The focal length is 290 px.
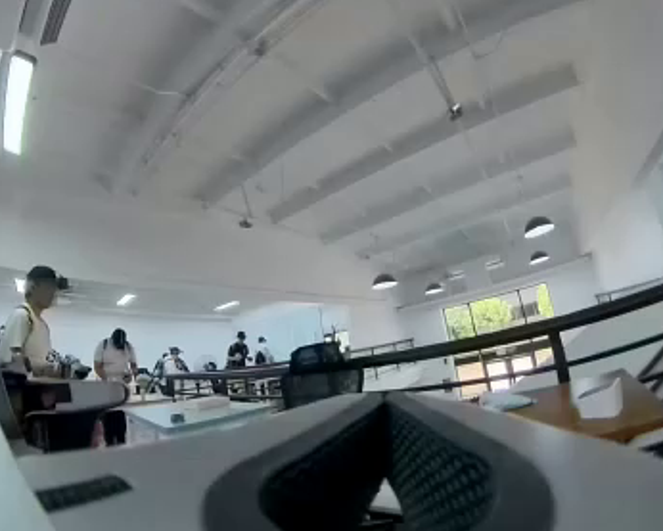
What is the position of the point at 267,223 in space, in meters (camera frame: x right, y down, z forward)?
(-1.273, -0.819, 5.661)

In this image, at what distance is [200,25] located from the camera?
1860 millimetres

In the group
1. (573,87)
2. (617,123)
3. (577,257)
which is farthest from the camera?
(577,257)

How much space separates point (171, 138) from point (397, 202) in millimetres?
4043

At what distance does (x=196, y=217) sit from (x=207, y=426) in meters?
3.625

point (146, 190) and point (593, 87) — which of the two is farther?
point (146, 190)

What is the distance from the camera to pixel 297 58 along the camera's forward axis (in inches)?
96.46

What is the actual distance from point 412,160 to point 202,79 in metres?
3.219

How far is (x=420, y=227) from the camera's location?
592.5 centimetres

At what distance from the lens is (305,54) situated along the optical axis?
2.414 metres

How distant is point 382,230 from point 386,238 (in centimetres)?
19.8

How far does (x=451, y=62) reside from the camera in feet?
8.389

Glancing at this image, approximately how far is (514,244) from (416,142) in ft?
11.528

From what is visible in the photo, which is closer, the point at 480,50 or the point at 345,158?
the point at 480,50

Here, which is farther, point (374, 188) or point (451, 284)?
point (451, 284)

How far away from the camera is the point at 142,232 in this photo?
13.240 feet

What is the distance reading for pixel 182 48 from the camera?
2.032 metres

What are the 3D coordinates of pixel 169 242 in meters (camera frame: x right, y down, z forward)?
(-2.536, -0.331, 4.326)

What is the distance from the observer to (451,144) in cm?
395.5

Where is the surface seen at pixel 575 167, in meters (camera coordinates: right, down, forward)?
(4.625, -1.866, 4.099)

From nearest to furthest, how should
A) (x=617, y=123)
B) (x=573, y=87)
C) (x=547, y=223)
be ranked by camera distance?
(x=617, y=123), (x=573, y=87), (x=547, y=223)

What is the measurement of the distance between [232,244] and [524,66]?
5.239 metres

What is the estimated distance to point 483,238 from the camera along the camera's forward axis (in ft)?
18.674
